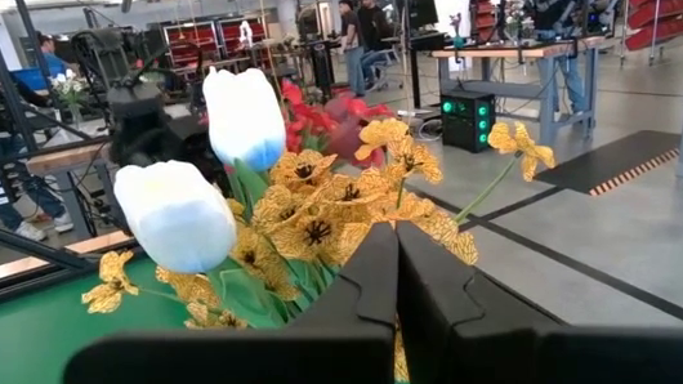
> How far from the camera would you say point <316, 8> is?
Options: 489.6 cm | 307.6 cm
489.6 cm
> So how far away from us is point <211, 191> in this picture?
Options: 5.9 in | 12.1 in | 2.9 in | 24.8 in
5.9 in
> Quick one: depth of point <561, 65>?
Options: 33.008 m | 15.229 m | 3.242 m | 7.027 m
3.242 m
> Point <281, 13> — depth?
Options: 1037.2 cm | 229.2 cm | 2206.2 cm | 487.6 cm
487.6 cm
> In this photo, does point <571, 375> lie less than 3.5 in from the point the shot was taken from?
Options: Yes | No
Yes
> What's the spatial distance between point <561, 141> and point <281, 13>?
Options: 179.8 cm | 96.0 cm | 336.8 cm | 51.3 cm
336.8 cm
